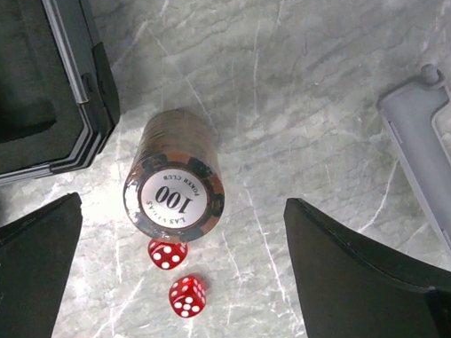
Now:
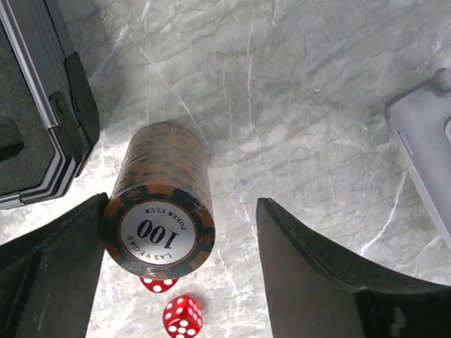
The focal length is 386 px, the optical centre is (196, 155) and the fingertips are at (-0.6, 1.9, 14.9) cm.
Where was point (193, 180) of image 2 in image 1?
[205, 153]
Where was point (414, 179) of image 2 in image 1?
[403, 167]
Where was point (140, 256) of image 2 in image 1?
[157, 220]
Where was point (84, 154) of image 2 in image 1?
[108, 131]
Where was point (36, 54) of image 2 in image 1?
[72, 38]
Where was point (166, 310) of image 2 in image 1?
[172, 288]
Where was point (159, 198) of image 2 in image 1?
[176, 166]
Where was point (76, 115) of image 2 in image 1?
[102, 96]
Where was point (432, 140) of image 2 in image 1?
[420, 131]
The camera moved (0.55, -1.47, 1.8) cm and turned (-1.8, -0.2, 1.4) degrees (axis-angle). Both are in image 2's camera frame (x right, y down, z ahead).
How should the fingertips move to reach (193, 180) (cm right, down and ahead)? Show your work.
Match in image 1: (205, 153)
Lens distortion: small
With the camera's turn undone = (205, 153) rotated by (1.8, 0.2, -1.4) degrees = (206, 141)
Disparity in y = 141 - 180 = -39 px
Pixels from centre = 141 - 155 = -14 px
Depth = (focal length · move down - pixels from centre · move ahead) / disparity = (386 · (-1.47) - (-14) · 1.8) / (-39) = (-567.42 - (-25.2)) / (-39) = -542.22 / (-39) = 13.9 cm
Right of the camera = (x - centre x) · depth / focal length = (193 - 196) · 13.9 / 386 = -0.1 cm
Down from the camera = (y - centre y) · depth / focal length = (180 - 155) · 13.9 / 386 = 0.9 cm
Offset = (right, down, depth) - fingertips = (-0.1, 0.9, 13.9) - (-0.6, 1.9, 14.9) = (0.5, -1.0, -1.0) cm
Between the fingers? maybe
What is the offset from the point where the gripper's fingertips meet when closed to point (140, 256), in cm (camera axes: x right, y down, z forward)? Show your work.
Match in image 1: (157, 220)
Lens distortion: small
With the camera's turn undone = (157, 220) rotated by (1.8, 0.2, -1.4) degrees = (160, 208)
Disparity in y = 208 - 256 = -48 px
Pixels from centre = 208 - 155 = 53 px
Depth = (focal length · move down - pixels from centre · move ahead) / disparity = (386 · (-1.47) - 53 · 1.8) / (-48) = (-567.42 - 95.4) / (-48) = -662.82 / (-48) = 13.8 cm
Right of the camera = (x - centre x) · depth / focal length = (140 - 196) · 13.8 / 386 = -2.0 cm
Down from the camera = (y - centre y) · depth / focal length = (256 - 155) · 13.8 / 386 = 3.6 cm
Offset = (right, down, depth) - fingertips = (-2.0, 3.6, 13.8) - (-0.6, 1.9, 14.9) = (-1.4, 1.7, -1.1) cm
Between the fingers? yes
